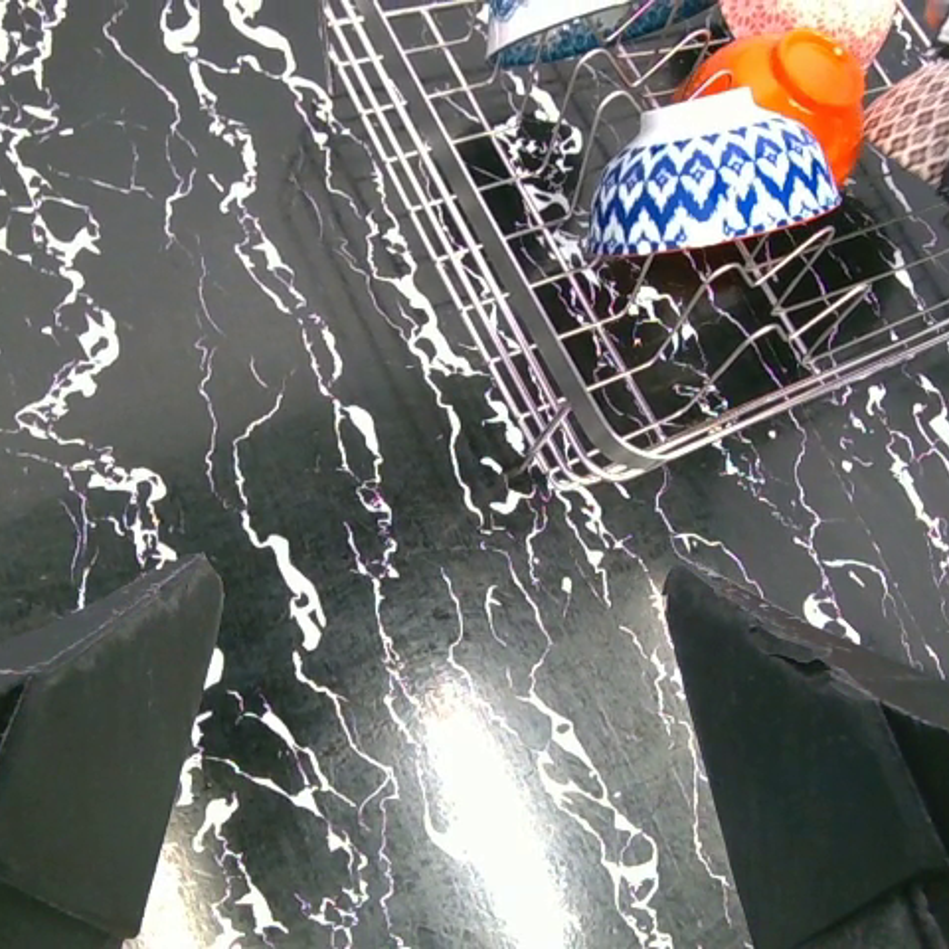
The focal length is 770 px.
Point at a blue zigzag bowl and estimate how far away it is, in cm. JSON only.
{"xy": [718, 169], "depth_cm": 31.7}
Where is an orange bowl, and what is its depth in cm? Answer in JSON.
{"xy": [797, 74], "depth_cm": 39.2}
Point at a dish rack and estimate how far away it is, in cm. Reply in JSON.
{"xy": [625, 364], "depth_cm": 41.6}
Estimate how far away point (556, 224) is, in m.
0.432
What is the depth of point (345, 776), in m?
0.318
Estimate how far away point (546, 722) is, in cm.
34.6
